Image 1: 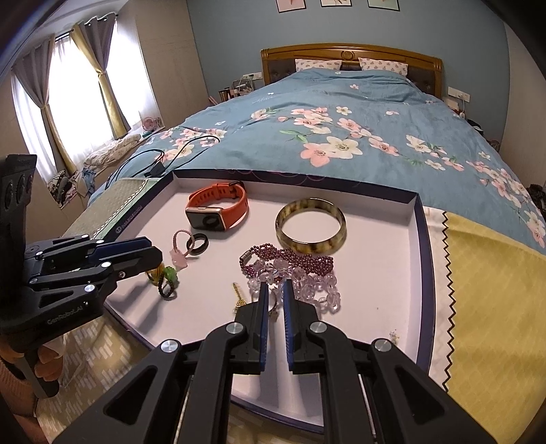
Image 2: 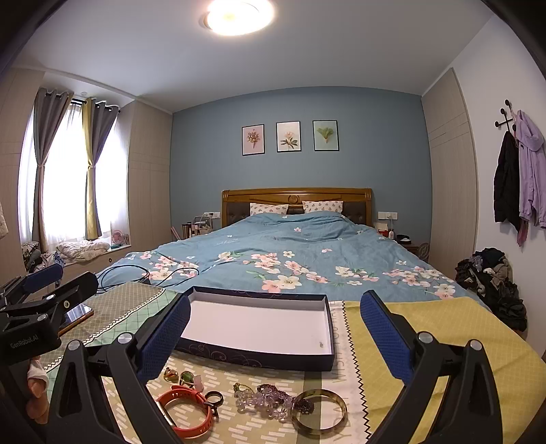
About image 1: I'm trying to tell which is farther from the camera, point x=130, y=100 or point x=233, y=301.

point x=130, y=100

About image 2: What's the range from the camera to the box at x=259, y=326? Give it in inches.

13.8in

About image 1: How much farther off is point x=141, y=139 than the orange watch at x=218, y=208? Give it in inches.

62.5in

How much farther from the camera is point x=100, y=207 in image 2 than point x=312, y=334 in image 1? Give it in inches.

73.1in

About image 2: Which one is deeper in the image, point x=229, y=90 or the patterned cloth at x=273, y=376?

point x=229, y=90

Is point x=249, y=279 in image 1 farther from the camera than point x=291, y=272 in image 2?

no

